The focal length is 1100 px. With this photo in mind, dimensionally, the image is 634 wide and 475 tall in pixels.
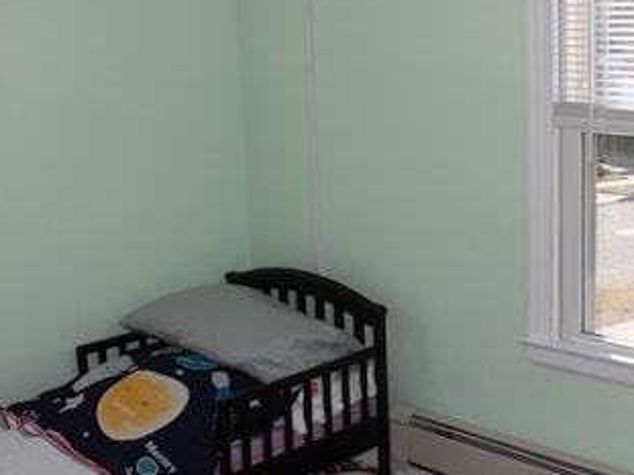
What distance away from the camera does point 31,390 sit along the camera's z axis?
13.2ft

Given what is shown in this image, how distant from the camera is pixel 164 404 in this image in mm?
3596

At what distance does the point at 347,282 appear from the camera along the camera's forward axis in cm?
421

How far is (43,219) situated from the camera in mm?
4003

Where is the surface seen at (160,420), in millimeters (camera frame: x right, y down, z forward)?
(-490, 577, 3535)

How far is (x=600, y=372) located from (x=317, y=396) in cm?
99

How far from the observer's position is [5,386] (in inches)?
156

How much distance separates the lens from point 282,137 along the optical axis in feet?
14.3

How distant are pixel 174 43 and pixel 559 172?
1.63m

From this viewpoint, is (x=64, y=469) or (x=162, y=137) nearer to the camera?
(x=64, y=469)

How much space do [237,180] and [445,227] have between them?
3.49 ft

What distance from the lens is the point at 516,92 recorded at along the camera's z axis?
11.5 feet

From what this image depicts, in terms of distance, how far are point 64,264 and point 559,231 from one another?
179 centimetres

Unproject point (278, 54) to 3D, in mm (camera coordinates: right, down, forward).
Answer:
(-149, -714, 4293)

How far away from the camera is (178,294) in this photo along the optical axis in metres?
4.15

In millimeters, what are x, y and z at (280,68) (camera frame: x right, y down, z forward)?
(-141, -659, 4298)

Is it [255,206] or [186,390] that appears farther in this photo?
[255,206]

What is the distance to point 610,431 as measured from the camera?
11.3 ft

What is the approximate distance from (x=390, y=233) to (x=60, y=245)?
119 cm

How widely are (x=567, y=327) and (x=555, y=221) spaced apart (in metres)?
0.36
